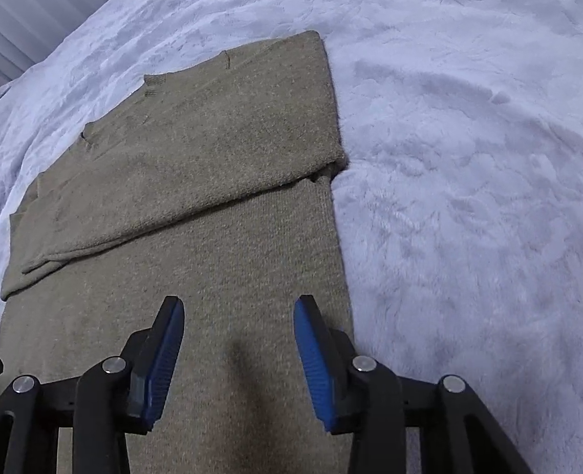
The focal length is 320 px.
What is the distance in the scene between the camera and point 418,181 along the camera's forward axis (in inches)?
6.23

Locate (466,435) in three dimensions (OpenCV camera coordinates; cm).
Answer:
(4.4, 4.6, 5.5)

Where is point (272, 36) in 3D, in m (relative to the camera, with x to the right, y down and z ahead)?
(-0.011, -0.201, 0.272)

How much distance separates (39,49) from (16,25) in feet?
0.825

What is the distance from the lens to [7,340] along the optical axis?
23.9cm

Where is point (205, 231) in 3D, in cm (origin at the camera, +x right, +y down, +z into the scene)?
(-5.4, -0.3, 19.2)

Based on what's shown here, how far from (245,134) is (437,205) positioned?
0.141 m

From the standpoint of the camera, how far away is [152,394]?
6.7cm

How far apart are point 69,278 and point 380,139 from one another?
27.6 cm

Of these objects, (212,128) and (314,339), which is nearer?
(314,339)

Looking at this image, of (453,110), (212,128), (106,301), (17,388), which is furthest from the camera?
(212,128)

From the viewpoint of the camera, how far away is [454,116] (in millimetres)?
162

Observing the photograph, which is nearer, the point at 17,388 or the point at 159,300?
the point at 17,388

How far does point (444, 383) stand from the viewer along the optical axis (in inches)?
2.88

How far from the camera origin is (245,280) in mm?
164

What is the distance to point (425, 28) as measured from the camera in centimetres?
19.6

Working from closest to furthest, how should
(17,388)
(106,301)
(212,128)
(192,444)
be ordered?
1. (17,388)
2. (192,444)
3. (106,301)
4. (212,128)

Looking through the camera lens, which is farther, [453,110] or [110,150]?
[110,150]

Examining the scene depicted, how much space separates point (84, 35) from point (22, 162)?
70.2 cm

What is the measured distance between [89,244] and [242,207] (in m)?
0.145

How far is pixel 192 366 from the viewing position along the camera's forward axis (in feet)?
0.494

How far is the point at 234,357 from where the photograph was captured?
0.477 ft

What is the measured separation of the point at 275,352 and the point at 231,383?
27 mm
